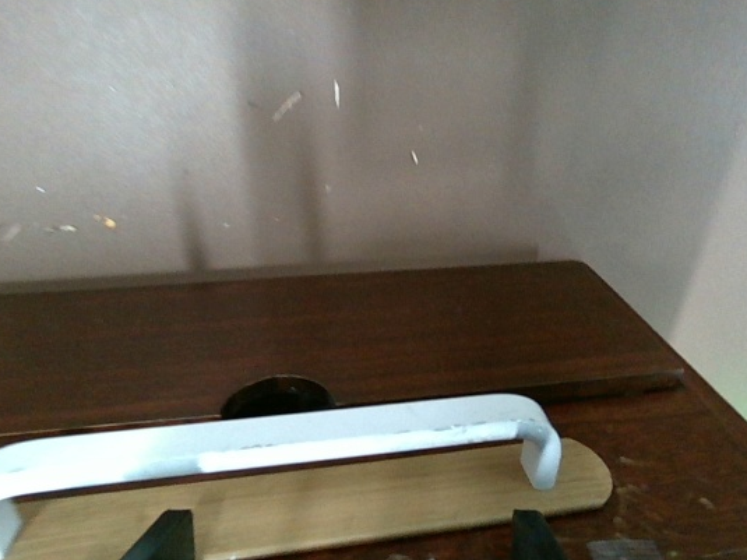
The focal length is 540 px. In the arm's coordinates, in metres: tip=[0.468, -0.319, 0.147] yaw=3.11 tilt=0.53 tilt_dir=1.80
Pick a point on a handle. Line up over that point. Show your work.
Handle: at (119, 457)
Spot straight below the gripper: (354, 524)
Error right in the image ~ -0.058 m
Error up in the image ~ 0.037 m
Image right, in the arm's axes = (cos(yaw), sin(yaw)) = (cos(3.11), sin(3.11)) = (-1.000, 0.032)
Image up, in the arm's axes = (-sin(yaw), cos(yaw)) = (-0.032, -1.000)
Move = error right * image right + error up * image up = -0.058 * (-1.000, 0.032) + 0.037 * (-0.032, -1.000) = (0.057, -0.039) m
Target = tip + move = (0.468, -0.319) + (0.057, -0.039) = (0.525, -0.358) m
Length of the move = sqrt(0.057**2 + (-0.039)**2) = 0.069 m
Lined up before the move (within 0.02 m)? 0.069 >= 0.02, so no
